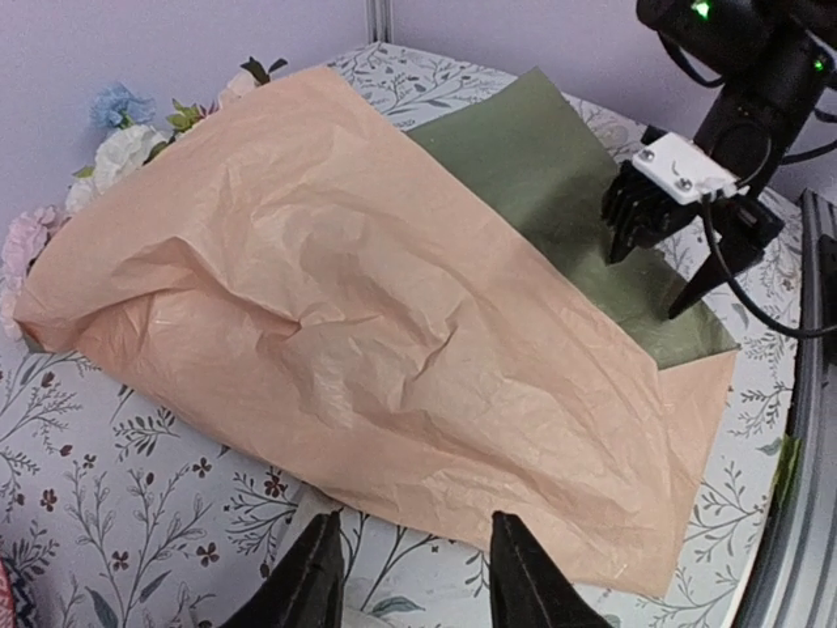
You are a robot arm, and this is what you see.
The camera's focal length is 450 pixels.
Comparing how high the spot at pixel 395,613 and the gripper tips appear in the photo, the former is lower.
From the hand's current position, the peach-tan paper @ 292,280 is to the left.
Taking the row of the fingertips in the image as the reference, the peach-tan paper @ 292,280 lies above it.
